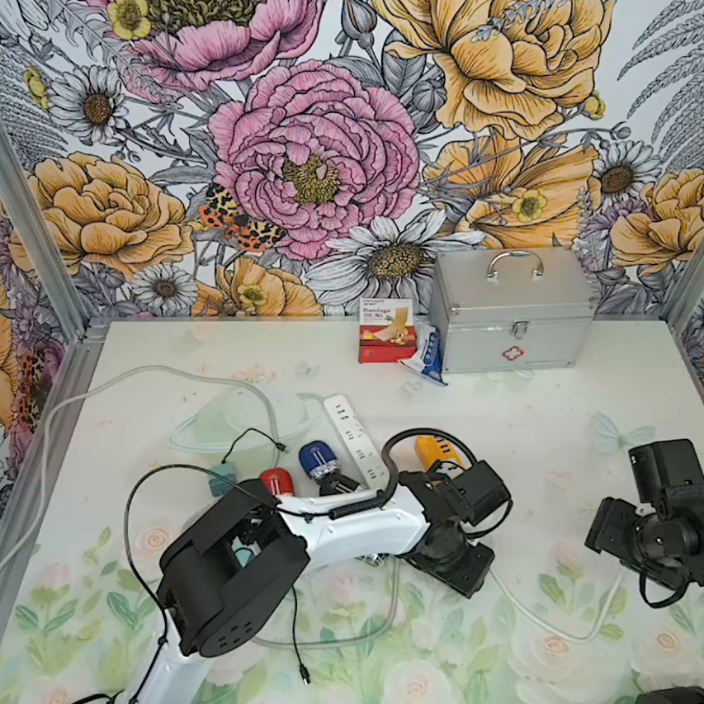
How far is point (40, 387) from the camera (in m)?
1.150
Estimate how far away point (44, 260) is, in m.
1.124
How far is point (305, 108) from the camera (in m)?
0.948
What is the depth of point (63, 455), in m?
1.039
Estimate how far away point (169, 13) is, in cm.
84.7
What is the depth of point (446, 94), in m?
0.933
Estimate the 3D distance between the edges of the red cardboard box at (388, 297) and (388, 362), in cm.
14.5
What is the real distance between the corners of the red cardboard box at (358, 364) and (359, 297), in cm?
14.1
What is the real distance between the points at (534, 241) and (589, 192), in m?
0.123
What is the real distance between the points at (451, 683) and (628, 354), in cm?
70.0
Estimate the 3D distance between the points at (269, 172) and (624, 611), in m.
0.853
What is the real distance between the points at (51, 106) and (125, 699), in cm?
82.5
